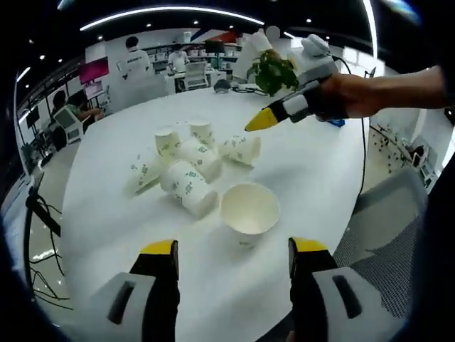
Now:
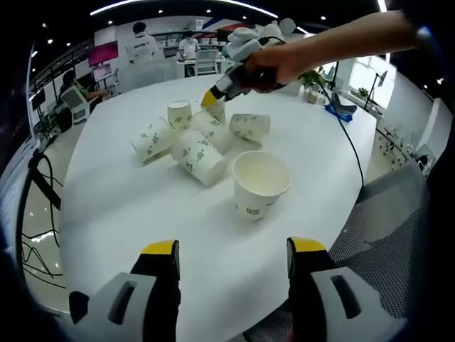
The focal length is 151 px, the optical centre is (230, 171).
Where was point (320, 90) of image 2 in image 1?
hidden
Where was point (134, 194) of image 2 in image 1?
[129, 226]
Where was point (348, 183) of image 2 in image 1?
[344, 196]
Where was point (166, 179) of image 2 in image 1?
[158, 210]
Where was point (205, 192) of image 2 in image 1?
[197, 223]
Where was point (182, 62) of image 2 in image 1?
[172, 76]
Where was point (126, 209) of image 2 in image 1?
[123, 242]
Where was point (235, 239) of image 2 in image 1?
[229, 268]
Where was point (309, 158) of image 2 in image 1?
[302, 175]
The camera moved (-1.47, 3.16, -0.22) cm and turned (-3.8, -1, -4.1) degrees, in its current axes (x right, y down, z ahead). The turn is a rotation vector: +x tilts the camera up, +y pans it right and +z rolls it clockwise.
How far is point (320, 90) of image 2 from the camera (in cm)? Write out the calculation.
Same point in image 1: hidden, so can't triangulate
Estimated depth ~ 67.2 cm
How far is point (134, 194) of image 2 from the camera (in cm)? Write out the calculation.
Same point in image 1: (129, 226)
Lens distortion: too large to triangulate
Estimated depth ~ 22.9 cm
